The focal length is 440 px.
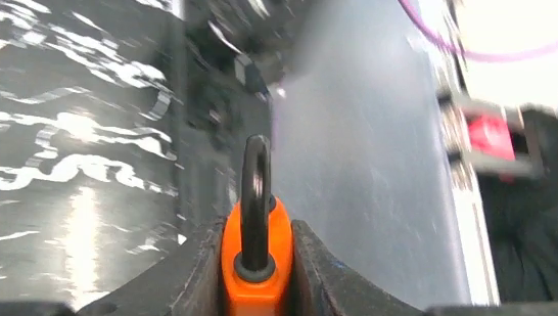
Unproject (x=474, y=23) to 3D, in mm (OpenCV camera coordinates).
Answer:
(1070, -737, 2472)

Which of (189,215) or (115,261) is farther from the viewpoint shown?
(189,215)

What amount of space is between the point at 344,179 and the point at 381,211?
8.0 centimetres

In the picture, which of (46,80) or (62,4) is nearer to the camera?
(46,80)

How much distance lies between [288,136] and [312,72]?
0.113m

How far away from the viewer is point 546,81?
2.071m

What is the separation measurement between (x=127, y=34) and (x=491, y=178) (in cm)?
93.8

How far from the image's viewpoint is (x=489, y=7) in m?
2.414

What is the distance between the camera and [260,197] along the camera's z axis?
0.106 metres

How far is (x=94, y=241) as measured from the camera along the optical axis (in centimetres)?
39.1

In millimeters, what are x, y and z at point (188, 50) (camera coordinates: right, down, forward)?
(-103, -122, 504)

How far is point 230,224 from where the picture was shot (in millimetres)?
127

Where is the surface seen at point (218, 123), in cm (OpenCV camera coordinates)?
(-7.0, -3.9, 50.5)

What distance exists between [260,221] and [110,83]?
38.1cm

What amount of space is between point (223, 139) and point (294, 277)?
0.400 metres

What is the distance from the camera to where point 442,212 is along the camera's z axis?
730mm

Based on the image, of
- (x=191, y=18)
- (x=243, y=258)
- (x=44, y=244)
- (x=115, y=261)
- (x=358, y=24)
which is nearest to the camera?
(x=243, y=258)

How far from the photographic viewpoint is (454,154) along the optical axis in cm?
77.9

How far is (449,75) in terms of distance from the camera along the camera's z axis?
33.44 inches

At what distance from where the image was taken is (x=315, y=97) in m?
0.614

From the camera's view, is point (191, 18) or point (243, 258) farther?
point (191, 18)

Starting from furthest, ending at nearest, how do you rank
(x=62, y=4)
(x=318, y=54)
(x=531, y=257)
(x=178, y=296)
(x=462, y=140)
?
(x=531, y=257)
(x=462, y=140)
(x=318, y=54)
(x=62, y=4)
(x=178, y=296)

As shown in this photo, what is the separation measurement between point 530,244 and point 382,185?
0.559 meters
